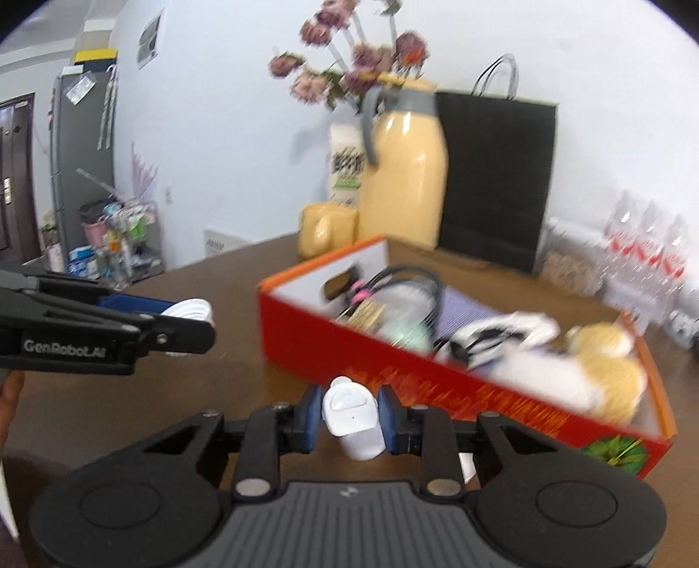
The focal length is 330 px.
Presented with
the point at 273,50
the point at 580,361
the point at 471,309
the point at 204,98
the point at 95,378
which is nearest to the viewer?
the point at 580,361

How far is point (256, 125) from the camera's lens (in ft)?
3.021

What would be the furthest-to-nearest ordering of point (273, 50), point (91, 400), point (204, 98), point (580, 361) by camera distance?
1. point (204, 98)
2. point (273, 50)
3. point (91, 400)
4. point (580, 361)

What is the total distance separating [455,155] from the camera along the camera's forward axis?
1.726 feet

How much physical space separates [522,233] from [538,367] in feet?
1.291

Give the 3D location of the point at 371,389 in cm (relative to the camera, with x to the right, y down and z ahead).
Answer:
(1.5, 5.3, 22.7)

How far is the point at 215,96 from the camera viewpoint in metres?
0.985

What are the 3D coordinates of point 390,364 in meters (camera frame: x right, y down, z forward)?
(0.026, 0.032, 0.207)

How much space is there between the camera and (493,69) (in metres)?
0.476

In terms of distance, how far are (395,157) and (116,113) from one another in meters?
2.607

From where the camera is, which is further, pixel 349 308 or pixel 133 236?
pixel 133 236

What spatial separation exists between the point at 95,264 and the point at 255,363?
8.090ft

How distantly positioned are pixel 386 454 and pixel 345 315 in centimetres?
16.0

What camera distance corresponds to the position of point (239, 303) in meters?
0.382

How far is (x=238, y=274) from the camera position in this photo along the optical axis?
45.7 centimetres

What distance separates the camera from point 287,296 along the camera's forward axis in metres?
0.283

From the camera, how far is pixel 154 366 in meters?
0.263

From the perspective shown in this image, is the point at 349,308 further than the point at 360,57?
No

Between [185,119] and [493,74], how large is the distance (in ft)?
4.260

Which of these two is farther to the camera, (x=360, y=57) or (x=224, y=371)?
(x=360, y=57)

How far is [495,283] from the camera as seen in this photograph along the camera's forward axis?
14.46 inches

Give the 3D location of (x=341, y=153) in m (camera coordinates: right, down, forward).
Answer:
(-0.017, -0.314, 0.577)

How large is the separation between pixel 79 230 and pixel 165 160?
1282mm
